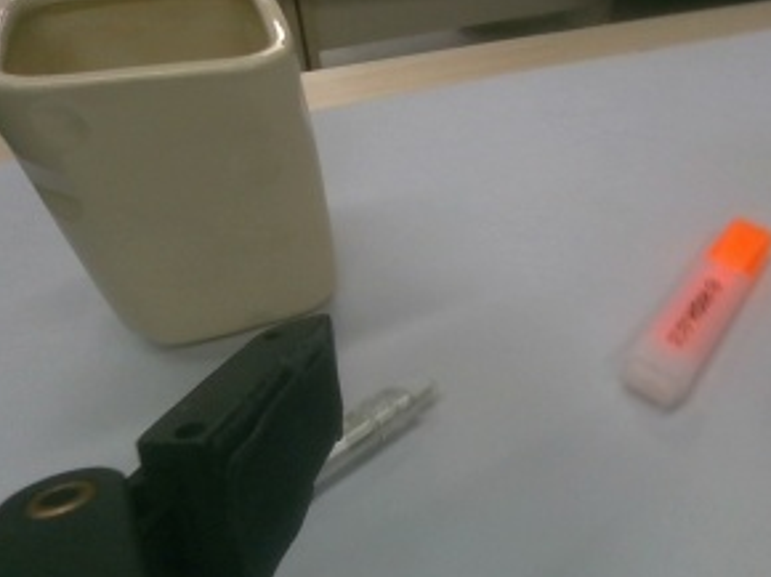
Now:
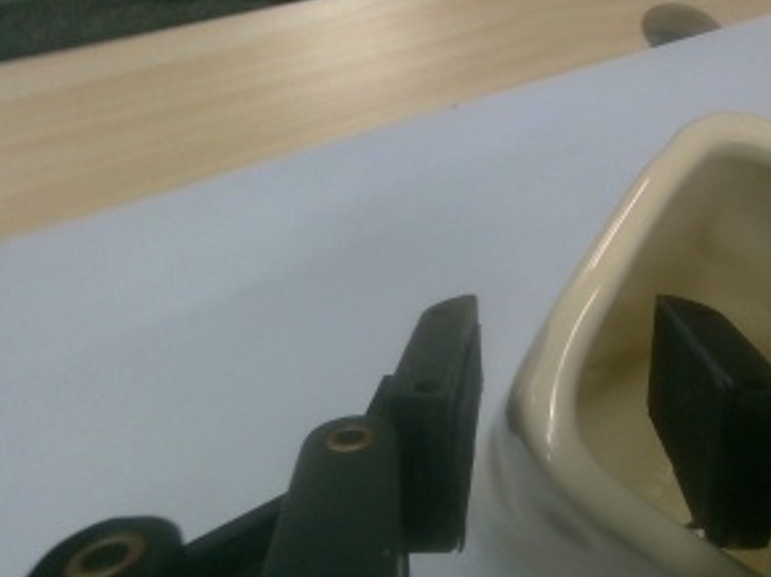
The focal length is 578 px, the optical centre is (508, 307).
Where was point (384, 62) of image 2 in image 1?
[479, 72]
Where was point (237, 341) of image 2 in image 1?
[417, 143]
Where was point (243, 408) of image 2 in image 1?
[423, 164]
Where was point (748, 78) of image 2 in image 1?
[699, 61]
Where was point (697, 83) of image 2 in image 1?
[667, 63]
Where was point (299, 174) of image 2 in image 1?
[441, 92]
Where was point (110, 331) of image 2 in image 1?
[352, 139]
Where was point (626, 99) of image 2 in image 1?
[623, 68]
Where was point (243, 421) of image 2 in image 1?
[423, 168]
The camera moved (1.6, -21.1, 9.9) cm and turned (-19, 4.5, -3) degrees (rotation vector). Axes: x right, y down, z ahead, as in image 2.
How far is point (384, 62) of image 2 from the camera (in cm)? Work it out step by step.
Same point in image 1: (479, 72)
Lens distortion: small
Without the rotation = (479, 72) rotated by (19, -4.5, 3) degrees = (442, -204)
Parallax in y = -204 - 62 = -266 px
Pixels from centre = -204 - 307 = -511 px
Depth = (focal length * move down - pixels from centre * move ahead) / parallax = (578 * (-21.1) - (-511) * 9.9) / (-266) = (-12195.8 - (-5058.9)) / (-266) = -7136.9 / (-266) = 26.8 cm
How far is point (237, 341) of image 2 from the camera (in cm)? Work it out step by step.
Same point in image 1: (417, 143)
Lens distortion: small
Without the rotation = (417, 143) rotated by (19, -4.5, 3) degrees = (365, -108)
Parallax in y = -108 - 341 = -449 px
Pixels from centre = -108 - 307 = -415 px
Depth = (focal length * move down - pixels from centre * move ahead) / parallax = (578 * (-21.1) - (-415) * 9.9) / (-449) = (-12195.8 - (-4108.5)) / (-449) = -8087.3 / (-449) = 18.0 cm
